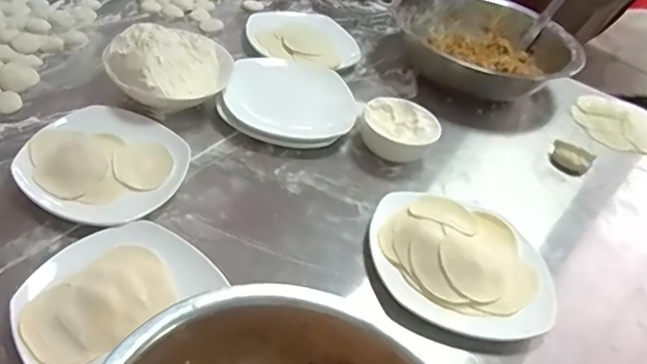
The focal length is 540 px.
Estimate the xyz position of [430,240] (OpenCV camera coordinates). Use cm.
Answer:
(10.4, 5.9, 59.5)

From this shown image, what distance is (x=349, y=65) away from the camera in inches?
33.86

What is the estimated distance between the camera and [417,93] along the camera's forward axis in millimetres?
876

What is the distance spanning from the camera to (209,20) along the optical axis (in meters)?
0.893

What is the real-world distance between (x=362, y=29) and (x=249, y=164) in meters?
0.451

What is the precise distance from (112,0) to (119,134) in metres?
0.408

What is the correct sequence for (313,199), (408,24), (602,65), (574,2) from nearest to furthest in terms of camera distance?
1. (313,199)
2. (408,24)
3. (574,2)
4. (602,65)

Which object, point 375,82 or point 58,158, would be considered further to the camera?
point 375,82

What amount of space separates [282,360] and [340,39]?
55.9 centimetres

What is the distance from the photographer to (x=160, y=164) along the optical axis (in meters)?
0.639

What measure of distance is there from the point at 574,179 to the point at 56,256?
0.663 meters

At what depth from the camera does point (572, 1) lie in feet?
4.029

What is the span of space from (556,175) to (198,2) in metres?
0.626

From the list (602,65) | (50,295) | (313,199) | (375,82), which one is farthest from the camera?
(602,65)

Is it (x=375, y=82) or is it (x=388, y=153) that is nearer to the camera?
(x=388, y=153)

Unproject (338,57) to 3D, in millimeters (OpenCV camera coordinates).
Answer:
(20, -194, 851)

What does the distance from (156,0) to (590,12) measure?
0.902 m

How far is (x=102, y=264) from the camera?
1.594ft

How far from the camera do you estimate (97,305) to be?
18.29 inches

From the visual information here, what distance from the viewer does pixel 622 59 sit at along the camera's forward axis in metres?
1.448

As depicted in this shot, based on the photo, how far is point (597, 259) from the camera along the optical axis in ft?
2.297

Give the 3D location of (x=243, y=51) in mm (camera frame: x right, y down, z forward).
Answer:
(-132, -212, 860)

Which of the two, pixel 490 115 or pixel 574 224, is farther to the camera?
pixel 490 115
